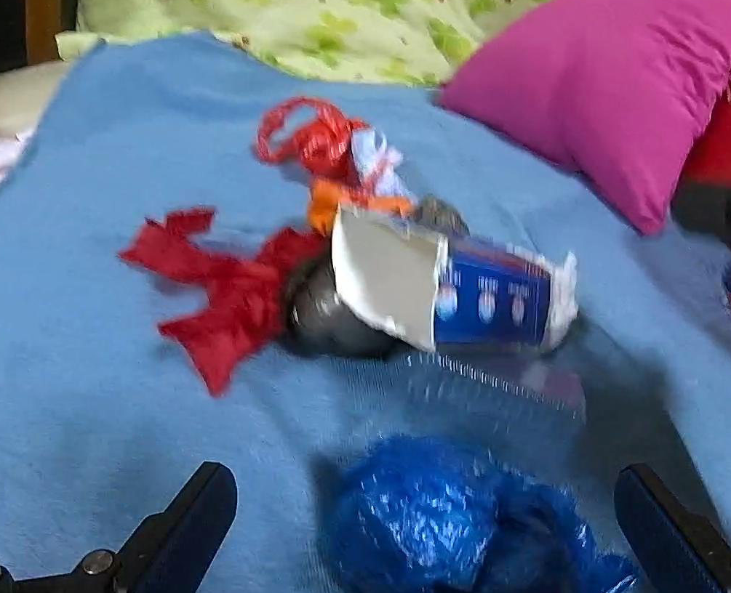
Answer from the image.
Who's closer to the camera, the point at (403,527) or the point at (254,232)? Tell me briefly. It's the point at (403,527).
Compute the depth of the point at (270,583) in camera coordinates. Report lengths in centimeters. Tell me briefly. Maybe 13.8 cm.
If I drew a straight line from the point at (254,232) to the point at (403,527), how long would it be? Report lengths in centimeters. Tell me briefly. Looks like 24.0 cm.
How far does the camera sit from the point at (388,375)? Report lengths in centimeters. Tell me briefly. Somewhere near 21.9 cm.
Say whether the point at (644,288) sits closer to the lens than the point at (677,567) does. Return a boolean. False
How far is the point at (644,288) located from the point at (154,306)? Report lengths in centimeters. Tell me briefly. 35.0 cm or so.
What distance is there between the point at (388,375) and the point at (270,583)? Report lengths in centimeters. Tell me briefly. About 11.5 cm.
